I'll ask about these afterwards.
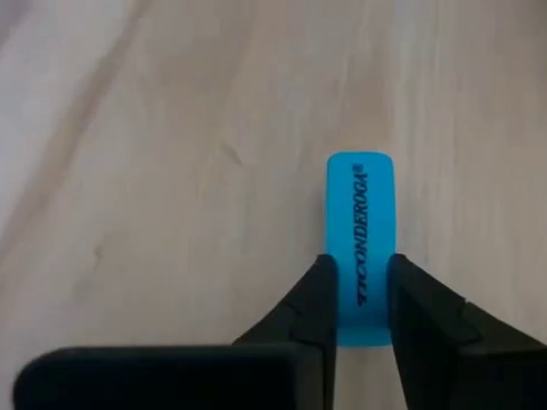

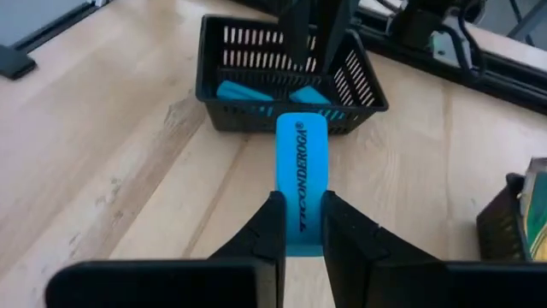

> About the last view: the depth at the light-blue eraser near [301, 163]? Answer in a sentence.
The distance between the lens and the light-blue eraser near [301, 163] is 10.8 cm.
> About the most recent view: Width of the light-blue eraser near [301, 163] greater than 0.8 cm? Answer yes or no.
Yes.
